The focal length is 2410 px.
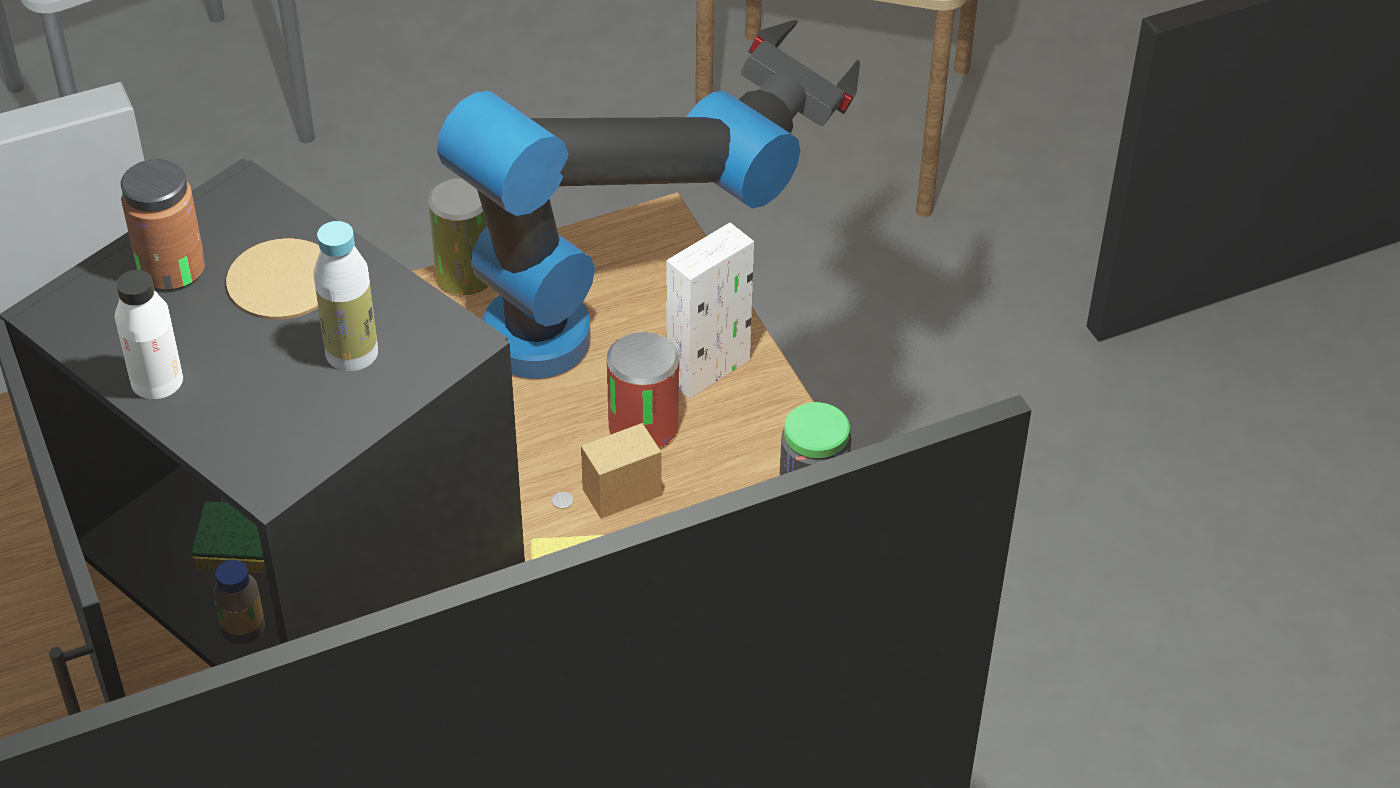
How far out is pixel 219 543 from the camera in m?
2.374

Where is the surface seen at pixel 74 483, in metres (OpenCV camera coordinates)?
(-0.613, 0.088, 2.362)

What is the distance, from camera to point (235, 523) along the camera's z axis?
2.391m

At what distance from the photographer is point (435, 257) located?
8.668 feet

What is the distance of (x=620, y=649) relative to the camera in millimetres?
2068

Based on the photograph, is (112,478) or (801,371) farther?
(801,371)

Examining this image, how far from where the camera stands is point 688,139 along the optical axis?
8.088 ft

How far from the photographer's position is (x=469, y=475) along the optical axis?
2.225 meters

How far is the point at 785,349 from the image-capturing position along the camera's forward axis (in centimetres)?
380.4

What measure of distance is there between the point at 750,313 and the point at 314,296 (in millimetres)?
538

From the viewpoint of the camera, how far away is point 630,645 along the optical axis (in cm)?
207.0

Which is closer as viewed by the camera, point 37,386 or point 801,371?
point 37,386

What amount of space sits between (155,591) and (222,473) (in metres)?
0.362

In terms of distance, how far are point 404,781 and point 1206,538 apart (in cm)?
179.2

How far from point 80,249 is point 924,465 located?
2.111 m

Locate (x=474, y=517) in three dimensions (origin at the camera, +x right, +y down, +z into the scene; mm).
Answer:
(-212, 116, 2271)

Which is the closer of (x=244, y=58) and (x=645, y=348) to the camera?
(x=645, y=348)
